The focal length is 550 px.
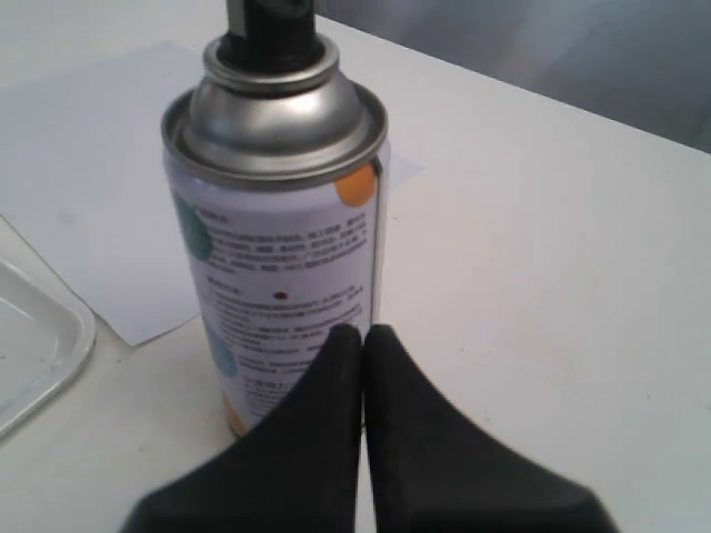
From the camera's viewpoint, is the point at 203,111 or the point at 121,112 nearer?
the point at 203,111

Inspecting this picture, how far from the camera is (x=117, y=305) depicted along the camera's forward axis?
26.6 centimetres

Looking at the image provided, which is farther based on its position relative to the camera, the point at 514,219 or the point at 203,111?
the point at 514,219

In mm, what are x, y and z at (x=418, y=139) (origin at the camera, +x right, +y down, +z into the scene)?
(46, -75, 394)

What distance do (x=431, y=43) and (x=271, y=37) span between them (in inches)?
25.36

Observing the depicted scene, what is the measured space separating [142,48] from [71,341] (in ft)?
1.12

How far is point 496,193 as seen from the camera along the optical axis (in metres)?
0.35

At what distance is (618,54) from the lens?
0.58 meters

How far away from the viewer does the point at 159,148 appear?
0.37m

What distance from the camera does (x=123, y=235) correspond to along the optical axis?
306 millimetres

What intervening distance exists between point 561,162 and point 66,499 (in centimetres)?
33.8

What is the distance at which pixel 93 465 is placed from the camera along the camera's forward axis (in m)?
0.21

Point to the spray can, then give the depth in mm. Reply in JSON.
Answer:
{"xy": [278, 222], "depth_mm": 127}

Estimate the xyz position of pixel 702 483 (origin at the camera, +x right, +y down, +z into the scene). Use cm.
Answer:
(13.2, 9.1, 20.9)

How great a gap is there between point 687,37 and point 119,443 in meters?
0.59

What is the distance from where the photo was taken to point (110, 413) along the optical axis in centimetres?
22.3

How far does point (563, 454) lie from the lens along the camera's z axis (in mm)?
217

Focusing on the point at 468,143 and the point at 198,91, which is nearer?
the point at 198,91
